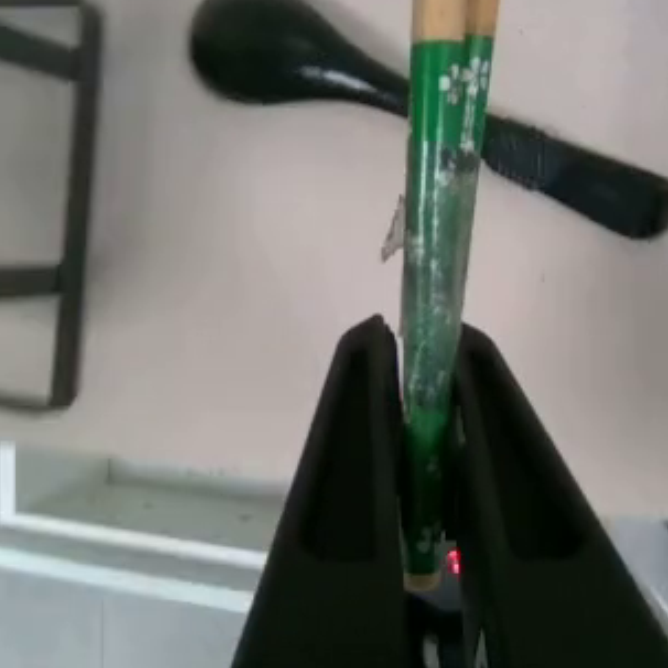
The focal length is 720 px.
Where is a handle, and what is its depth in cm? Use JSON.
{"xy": [605, 188], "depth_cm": 20.4}
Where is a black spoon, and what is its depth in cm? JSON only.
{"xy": [272, 56], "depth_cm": 22.4}
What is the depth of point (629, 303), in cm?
21.8
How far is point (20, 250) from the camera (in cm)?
27.1
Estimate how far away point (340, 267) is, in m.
0.243
